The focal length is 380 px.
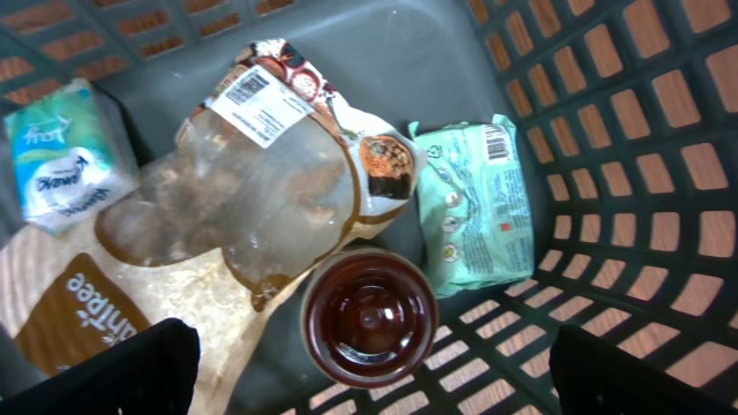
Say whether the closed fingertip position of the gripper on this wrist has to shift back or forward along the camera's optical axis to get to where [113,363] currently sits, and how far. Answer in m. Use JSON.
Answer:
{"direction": "back", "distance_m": 0.026}

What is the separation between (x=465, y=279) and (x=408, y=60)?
157mm

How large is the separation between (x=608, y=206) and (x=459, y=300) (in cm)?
11.2

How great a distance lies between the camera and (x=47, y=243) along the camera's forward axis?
19.4 centimetres

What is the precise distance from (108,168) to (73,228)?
1.56 inches

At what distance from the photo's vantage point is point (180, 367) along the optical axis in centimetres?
9.3

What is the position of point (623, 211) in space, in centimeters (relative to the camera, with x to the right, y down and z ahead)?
(14.5, 0.2, 21.2)

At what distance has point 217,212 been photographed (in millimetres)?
200

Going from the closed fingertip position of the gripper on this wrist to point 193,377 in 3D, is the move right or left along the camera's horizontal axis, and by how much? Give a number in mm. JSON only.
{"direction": "left", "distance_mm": 47}

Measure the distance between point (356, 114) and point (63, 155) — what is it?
0.501 feet

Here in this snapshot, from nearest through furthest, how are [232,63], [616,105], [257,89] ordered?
[616,105] < [257,89] < [232,63]

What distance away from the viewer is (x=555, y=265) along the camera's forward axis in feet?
0.809

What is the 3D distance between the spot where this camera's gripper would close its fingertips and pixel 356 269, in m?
0.084

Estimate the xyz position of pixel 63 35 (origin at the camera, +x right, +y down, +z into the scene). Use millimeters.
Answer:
(-149, -84, 180)

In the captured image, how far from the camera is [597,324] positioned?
18.4 centimetres

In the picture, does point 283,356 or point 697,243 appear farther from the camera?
point 283,356

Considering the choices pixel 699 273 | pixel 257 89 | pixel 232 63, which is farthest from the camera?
pixel 232 63

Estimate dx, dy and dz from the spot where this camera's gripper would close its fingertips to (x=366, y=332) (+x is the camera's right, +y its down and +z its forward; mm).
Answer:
(-1, 26, 84)

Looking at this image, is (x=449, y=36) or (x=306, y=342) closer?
(x=306, y=342)

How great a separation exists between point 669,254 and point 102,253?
28.6 centimetres

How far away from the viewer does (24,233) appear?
198 mm

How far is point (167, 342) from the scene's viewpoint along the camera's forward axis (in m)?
0.086

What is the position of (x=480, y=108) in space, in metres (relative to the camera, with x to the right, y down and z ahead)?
(0.081, -0.073, 0.273)

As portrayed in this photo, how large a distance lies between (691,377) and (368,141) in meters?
0.176

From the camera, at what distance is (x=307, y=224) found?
7.97 inches

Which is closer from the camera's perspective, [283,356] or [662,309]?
[662,309]

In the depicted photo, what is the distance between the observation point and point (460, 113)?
27.2cm
